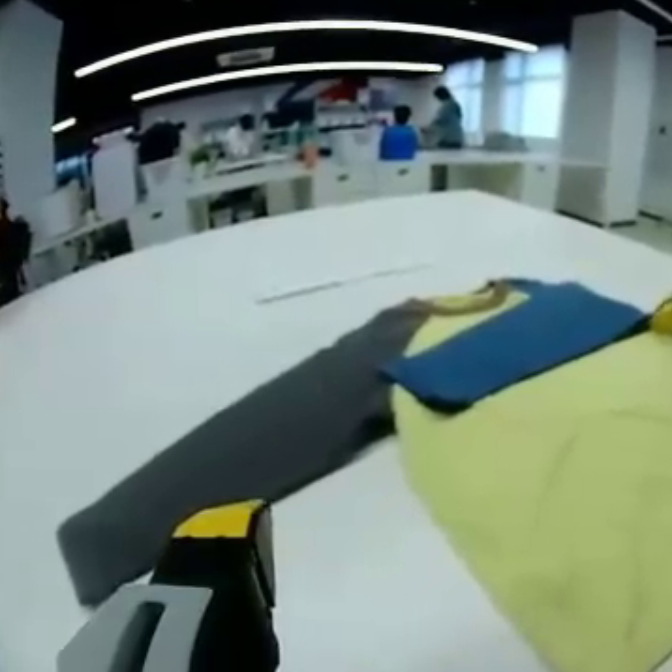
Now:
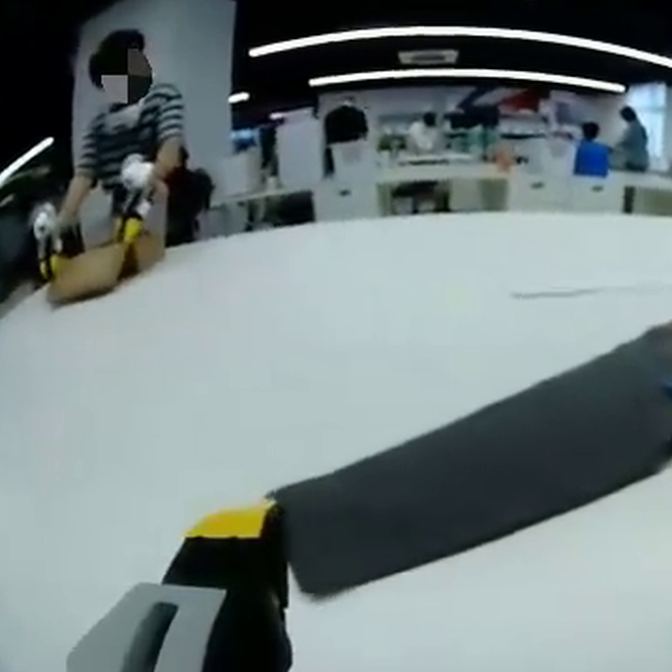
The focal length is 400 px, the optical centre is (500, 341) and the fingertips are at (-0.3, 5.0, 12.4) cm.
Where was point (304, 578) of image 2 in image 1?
[80, 592]
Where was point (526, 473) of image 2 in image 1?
[228, 479]
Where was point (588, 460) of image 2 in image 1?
[283, 459]
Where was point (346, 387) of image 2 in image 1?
[114, 418]
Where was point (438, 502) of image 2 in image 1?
[161, 513]
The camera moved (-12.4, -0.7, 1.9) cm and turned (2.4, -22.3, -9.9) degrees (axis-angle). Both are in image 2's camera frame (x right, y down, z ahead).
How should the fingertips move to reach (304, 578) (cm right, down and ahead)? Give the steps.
Match in image 1: (80, 592)
Lens distortion: too large to triangulate
Estimated depth ≈ 17.3 cm
Right of the camera ≈ -10.8 cm
Down from the camera ≈ 13.1 cm
Offset = (right, down, depth) − fingertips = (-10.8, 13.1, 17.3) − (-0.3, 5.0, 12.4) = (-10.5, 8.1, 4.9) cm
Between the fingers? no
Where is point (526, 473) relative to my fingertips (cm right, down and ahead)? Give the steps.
Match in image 1: (228, 479)
Lens distortion: too large to triangulate
Estimated depth ≈ 25.5 cm
Right of the camera ≈ 1.7 cm
Down from the camera ≈ 8.8 cm
Offset = (right, down, depth) − fingertips = (1.7, 8.8, 25.5) − (-0.3, 5.0, 12.4) = (2.0, 3.8, 13.1) cm
Between the fingers? no
